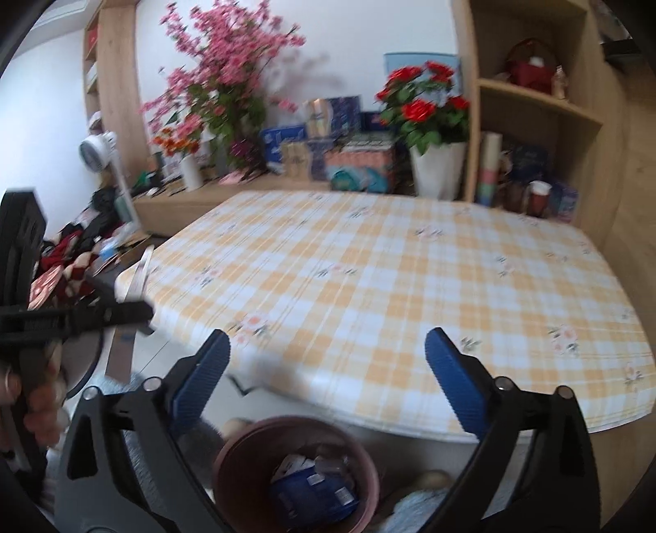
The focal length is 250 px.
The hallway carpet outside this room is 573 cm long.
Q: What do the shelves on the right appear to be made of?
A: They appear to be made of wood or a wood-look board.
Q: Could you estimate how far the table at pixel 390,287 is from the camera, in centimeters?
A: 38.3 cm
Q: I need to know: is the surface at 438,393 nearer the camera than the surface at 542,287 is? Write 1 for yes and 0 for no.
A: 1
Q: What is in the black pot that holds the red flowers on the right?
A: The pot is white, not black.
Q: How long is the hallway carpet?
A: The hallway carpet is 573 cm long.
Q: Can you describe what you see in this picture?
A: A table with a yellow and white checked cloth stands in a room with flower arrangements, boxes and wooden shelves behind it, while gripper jaws and a bin with some trash are in the foreground.
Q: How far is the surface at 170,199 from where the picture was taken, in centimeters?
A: 118.1 cm
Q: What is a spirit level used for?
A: It is used to check whether a surface is perfectly horizontal or vertical.
